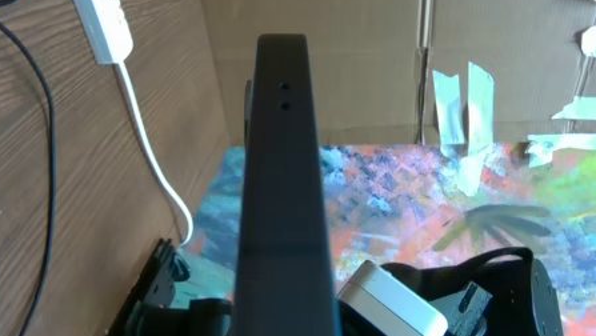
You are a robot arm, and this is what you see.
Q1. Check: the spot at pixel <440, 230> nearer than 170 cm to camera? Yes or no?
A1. yes

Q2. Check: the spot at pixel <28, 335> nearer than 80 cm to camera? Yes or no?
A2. yes

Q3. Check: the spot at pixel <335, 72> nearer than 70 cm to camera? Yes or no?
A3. no

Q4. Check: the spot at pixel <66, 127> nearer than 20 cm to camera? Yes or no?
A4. no

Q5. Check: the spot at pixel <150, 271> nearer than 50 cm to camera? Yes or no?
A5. no

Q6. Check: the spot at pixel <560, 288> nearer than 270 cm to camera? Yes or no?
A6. yes

